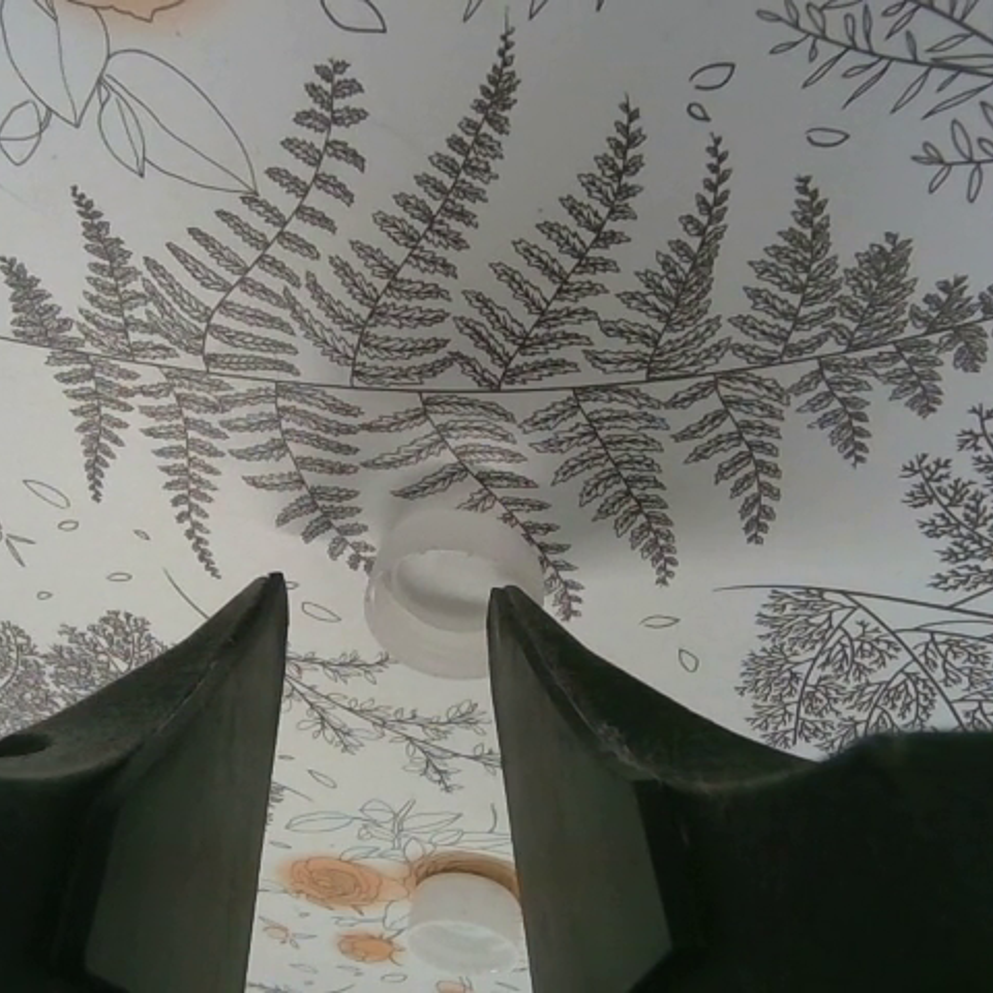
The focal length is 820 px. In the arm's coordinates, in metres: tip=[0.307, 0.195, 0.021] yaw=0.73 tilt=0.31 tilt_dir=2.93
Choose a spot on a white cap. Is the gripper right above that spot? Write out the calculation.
White cap: at (443, 586)
Spot straight below the gripper: (395, 563)
Offset right in the picture: about 0.009 m
Offset up in the picture: about -0.004 m
Picture right, in the arm's axes = (cos(yaw), sin(yaw)) = (cos(0.73), sin(0.73)) = (0.745, 0.667)
Picture up, in the arm's axes = (-sin(yaw), cos(yaw)) = (-0.667, 0.745)
Move = offset right * picture right + offset up * picture up = 0.009 * (0.745, 0.667) + (-0.004) * (-0.667, 0.745) = (0.009, 0.003) m
Target = tip + move = (0.307, 0.195) + (0.009, 0.003) = (0.316, 0.198) m
Distance to move = sqrt(0.009^2 + 0.003^2) = 0.009 m
Lined up (within 0.02 m)? 0.009 < 0.02, so yes
